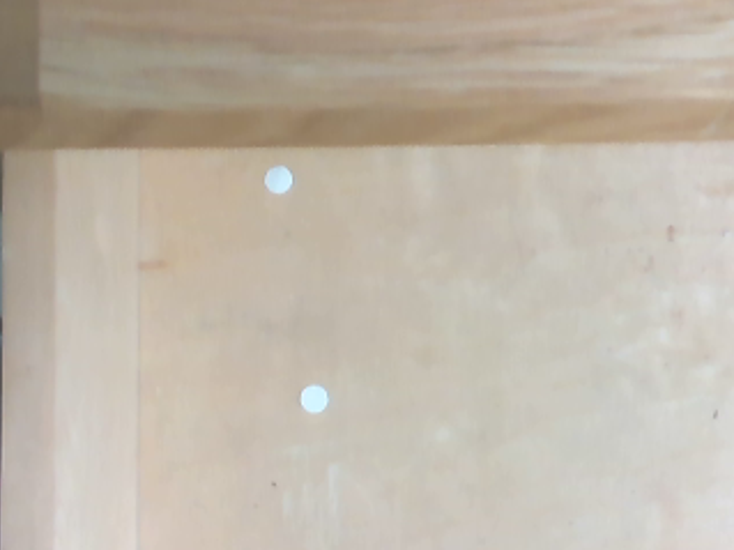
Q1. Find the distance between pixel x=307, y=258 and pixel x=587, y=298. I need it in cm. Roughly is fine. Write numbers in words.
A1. Seven centimetres

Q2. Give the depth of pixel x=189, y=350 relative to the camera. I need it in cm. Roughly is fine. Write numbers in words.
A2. Thirty-seven centimetres

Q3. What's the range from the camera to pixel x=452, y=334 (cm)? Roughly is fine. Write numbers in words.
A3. Thirty-seven centimetres

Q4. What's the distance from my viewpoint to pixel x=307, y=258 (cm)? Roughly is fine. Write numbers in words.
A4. Thirty-seven centimetres

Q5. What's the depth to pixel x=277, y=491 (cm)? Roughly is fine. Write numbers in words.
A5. Thirty-six centimetres

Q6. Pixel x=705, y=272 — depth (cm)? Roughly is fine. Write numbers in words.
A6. Thirty-seven centimetres

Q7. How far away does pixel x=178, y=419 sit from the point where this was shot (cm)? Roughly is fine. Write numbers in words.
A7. Thirty-six centimetres

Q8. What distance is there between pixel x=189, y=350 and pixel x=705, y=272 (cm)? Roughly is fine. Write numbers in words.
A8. Fourteen centimetres

